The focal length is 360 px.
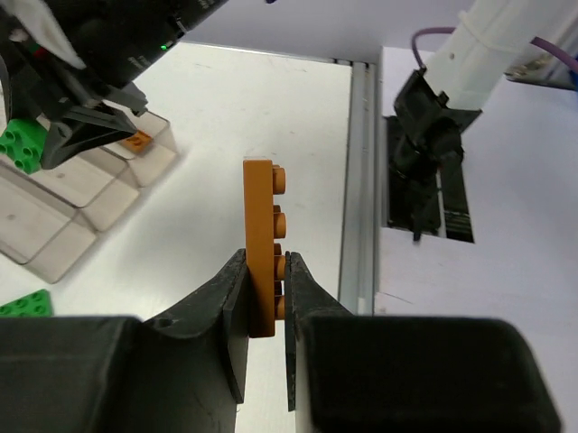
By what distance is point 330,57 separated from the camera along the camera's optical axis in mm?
683

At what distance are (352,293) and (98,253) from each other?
308 mm

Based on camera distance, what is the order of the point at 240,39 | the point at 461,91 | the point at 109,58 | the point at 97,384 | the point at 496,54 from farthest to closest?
the point at 240,39
the point at 461,91
the point at 496,54
the point at 109,58
the point at 97,384

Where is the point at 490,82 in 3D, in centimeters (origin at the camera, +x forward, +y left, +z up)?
(35.8, -21.3, 14.0)

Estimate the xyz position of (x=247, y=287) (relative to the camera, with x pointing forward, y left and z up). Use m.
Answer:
(0.117, 0.012, -0.022)

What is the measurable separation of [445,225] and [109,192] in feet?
1.475

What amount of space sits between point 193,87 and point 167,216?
0.251 metres

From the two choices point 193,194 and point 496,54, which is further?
point 193,194

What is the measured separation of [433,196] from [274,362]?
30.7cm

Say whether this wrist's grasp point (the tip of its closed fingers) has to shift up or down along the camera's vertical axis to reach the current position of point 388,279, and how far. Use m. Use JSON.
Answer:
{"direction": "down", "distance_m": 0.055}

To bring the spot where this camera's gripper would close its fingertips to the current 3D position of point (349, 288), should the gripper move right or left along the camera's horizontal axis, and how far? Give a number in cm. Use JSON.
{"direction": "right", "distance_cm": 8.5}

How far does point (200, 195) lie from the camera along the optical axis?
0.476 m

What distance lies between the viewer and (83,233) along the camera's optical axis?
40.6 cm

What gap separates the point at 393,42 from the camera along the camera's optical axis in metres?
0.651

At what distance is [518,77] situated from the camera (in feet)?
2.118

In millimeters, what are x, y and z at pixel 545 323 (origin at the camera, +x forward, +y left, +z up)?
(414, -311, -122)

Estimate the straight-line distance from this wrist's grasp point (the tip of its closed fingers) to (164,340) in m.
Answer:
0.106

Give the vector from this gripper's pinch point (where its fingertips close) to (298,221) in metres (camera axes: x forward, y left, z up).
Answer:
(0.315, -0.027, 0.015)

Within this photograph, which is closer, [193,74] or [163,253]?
[163,253]

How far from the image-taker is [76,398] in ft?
0.100

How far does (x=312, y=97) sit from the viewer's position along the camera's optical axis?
23.05 inches

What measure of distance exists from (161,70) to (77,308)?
410mm

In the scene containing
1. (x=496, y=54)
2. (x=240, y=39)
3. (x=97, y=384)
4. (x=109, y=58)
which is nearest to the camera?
(x=97, y=384)

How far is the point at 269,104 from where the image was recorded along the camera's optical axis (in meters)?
0.572

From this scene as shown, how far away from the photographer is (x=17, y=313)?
1.231 feet

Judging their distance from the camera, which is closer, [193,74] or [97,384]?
[97,384]

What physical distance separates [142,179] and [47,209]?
12.2 centimetres
